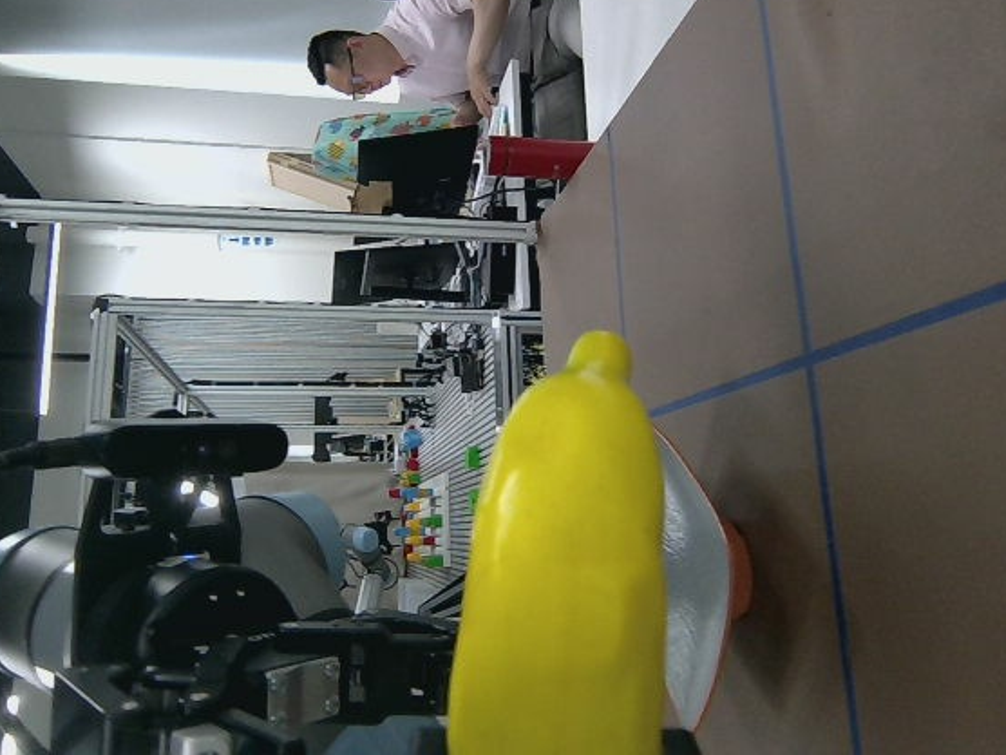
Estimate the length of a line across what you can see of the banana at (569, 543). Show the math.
Real span: about 3.1 cm
Edges: (473, 541), (660, 546)
Span in pixels = sqrt((660 - 473)^2 + (546 - 541)^2) = 187 px
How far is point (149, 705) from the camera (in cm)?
27.2
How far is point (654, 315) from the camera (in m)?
1.132
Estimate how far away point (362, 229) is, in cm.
145.2
